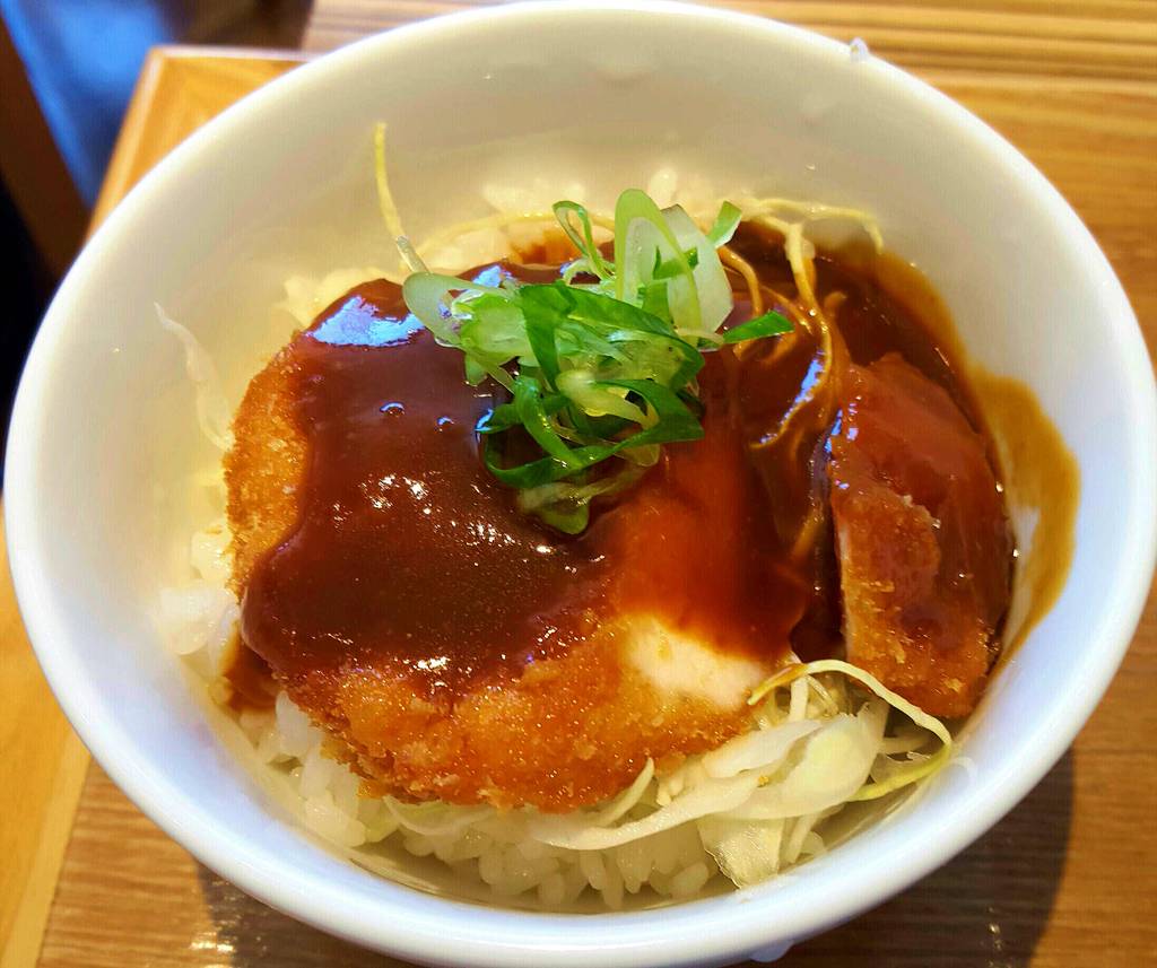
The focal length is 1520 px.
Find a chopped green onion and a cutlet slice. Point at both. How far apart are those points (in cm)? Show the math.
Chopped green onion: at (593, 351), depth: about 15.5 cm
Cutlet slice: at (919, 538), depth: about 16.1 cm
Gap across the image: about 3.9 cm
Depth gap = 16.1 - 15.5 = 0.6 cm
Distance = sqrt(gap across the image^2 + depth gap^2) = sqrt(3.9^2 + 0.6^2) = 3.9 cm
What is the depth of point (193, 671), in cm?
16.6
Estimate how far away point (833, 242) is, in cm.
19.4
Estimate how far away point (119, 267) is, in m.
0.167
